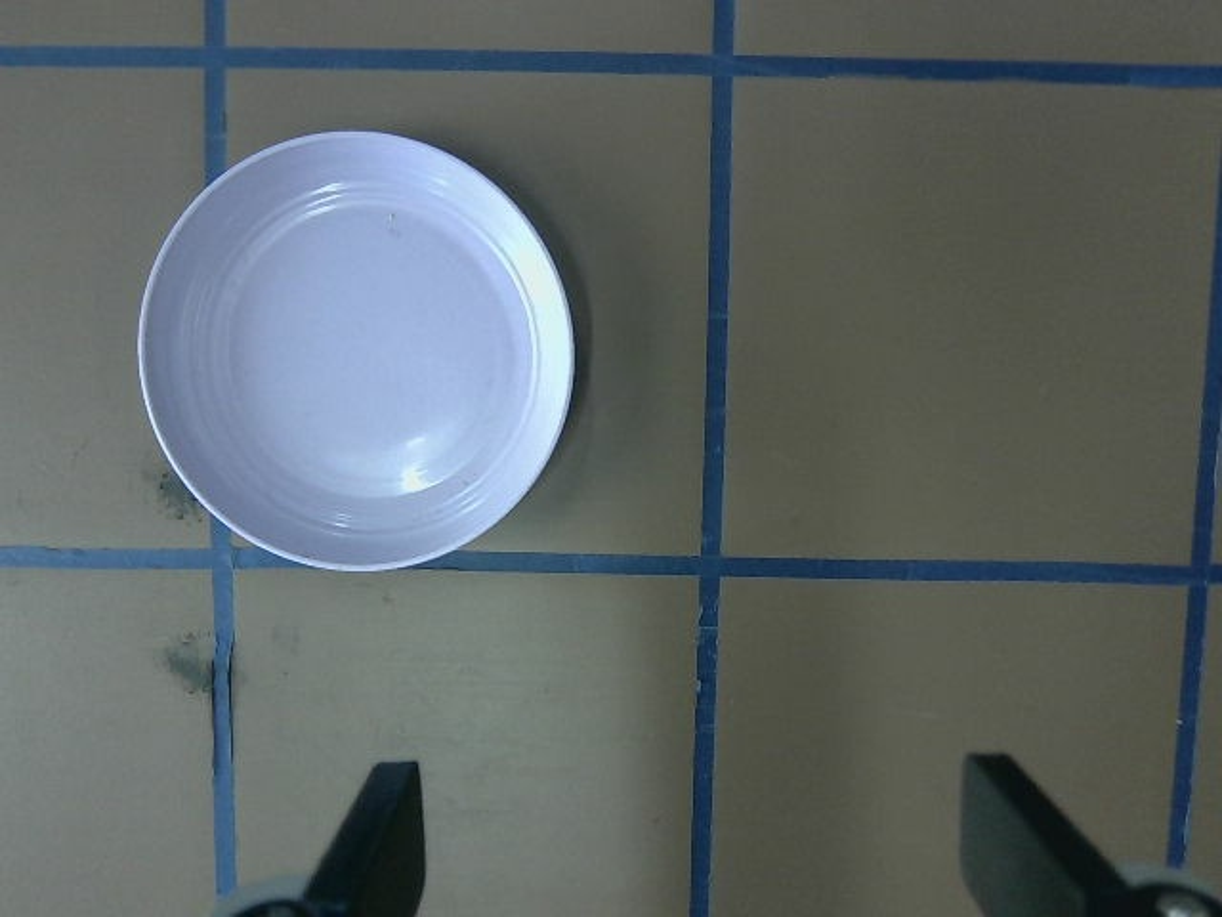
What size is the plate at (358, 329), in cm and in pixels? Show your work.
True size ≈ 19.8 cm
Edges: (355, 132), (355, 568)
Apparent size = 568 − 132 = 436 px
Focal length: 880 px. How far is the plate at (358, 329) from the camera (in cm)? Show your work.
Depth = focal length × true size ÷ apparent size = 880 × 19.8 ÷ 436 = 40.0 cm
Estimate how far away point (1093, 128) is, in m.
0.42
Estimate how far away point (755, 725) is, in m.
0.44
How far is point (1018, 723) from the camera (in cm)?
44.0
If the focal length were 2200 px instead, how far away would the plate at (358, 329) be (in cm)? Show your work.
Depth = focal length × true size ÷ apparent size = 2200 × 19.8 ÷ 436 = 99.9 cm
